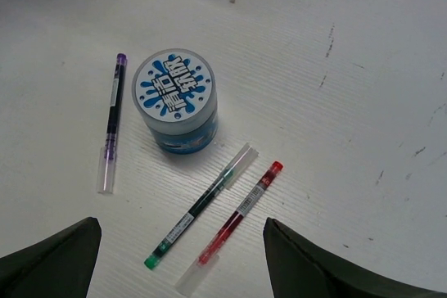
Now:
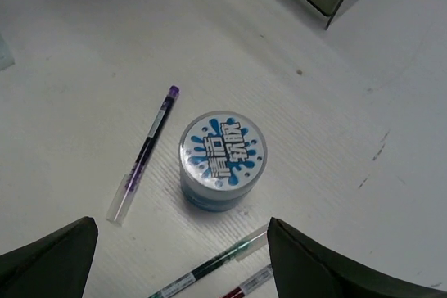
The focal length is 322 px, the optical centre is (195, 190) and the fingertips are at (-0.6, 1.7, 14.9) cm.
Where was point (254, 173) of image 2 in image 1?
[207, 96]
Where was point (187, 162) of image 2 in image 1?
[144, 107]
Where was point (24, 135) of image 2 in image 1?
[1, 144]
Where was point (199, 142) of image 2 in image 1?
[149, 85]
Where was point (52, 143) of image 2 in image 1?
[29, 143]
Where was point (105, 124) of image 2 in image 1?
[69, 110]
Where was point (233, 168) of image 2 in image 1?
[186, 97]
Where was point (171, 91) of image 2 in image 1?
[119, 59]
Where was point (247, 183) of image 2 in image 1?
[203, 106]
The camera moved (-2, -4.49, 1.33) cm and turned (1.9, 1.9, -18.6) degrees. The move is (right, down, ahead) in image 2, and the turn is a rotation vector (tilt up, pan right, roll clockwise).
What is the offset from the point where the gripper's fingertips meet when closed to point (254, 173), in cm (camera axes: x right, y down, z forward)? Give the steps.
In image 1: (207, 96)
Lens distortion: small
Corrected for the turn = (207, 96) rotated by (-1.9, -1.9, 18.6) degrees = (224, 114)
Shift in y = 114 − 173 = -59 px
Pixels from centre = 114 − 190 = -76 px
Depth = (focal length × move down − pixels from centre × move ahead) ÷ shift = (322 × (-4.49) − (-76) × 1.33) ÷ (-59) = (-1445.78 − (-101.08)) ÷ (-59) = -1344.7 ÷ (-59) = 22.8 cm
Right of the camera = (x − centre x) × depth ÷ focal length = (254 − 195) × 22.8 ÷ 322 = 4.2 cm
Down from the camera = (y − centre y) × depth ÷ focal length = (173 − 190) × 22.8 ÷ 322 = -1.2 cm
Offset = (right, down, depth) − fingertips = (4.2, -1.2, 22.8) − (-0.6, 1.7, 14.9) = (4.8, -2.9, 7.9) cm
Is that point where the fingertips would close? no
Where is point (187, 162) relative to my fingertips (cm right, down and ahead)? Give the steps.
In image 1: (144, 107)
Lens distortion: small
Corrected for the turn = (144, 107) rotated by (-1.9, -1.9, 18.6) degrees = (161, 104)
Shift in y = 104 − 162 = -58 px
Pixels from centre = 104 − 190 = -86 px
Depth = (focal length × move down − pixels from centre × move ahead) ÷ shift = (322 × (-4.49) − (-86) × 1.33) ÷ (-58) = (-1445.78 − (-114.38)) ÷ (-58) = -1331.4 ÷ (-58) = 23.0 cm
Right of the camera = (x − centre x) × depth ÷ focal length = (187 − 195) × 23.0 ÷ 322 = -0.6 cm
Down from the camera = (y − centre y) × depth ÷ focal length = (162 − 190) × 23.0 ÷ 322 = -2.0 cm
Offset = (right, down, depth) − fingertips = (-0.6, -2.0, 23.0) − (-0.6, 1.7, 14.9) = (0.0, -3.7, 8.1) cm
Is that point where the fingertips would close? no
